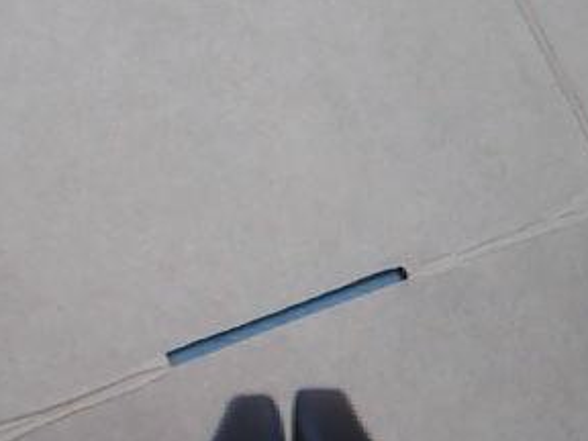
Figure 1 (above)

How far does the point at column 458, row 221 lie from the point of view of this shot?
About 26.5 cm from the camera.
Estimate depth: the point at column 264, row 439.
Roughly 10.3 cm.
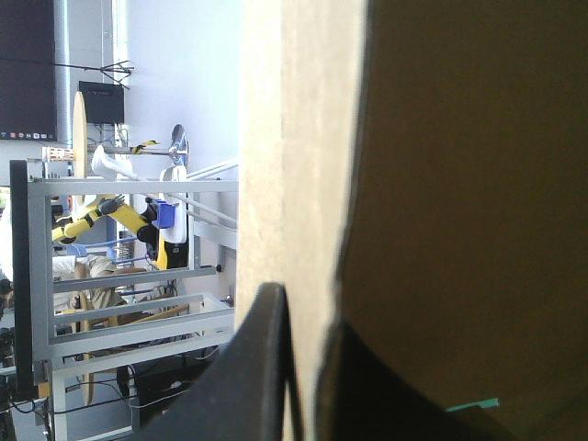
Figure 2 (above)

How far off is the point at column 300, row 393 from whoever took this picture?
Somewhere near 8.5 cm.
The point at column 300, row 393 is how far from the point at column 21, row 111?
450.3 cm
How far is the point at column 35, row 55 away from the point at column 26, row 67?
Somewhere around 12.5 cm.
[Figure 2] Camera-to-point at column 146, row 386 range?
It's roughly 219.9 cm from the lens.
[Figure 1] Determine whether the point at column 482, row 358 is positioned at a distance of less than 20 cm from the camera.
no
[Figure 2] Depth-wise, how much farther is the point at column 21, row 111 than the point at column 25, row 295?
Roughly 281.0 cm farther from the camera.
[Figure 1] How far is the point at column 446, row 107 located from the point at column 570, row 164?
That's roughly 3.7 cm.
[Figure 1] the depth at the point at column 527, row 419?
Maybe 25.4 cm.
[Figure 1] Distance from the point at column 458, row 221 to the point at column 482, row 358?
Somewhere around 3.6 cm.
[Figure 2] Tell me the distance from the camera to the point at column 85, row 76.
I'd estimate 409.0 cm.
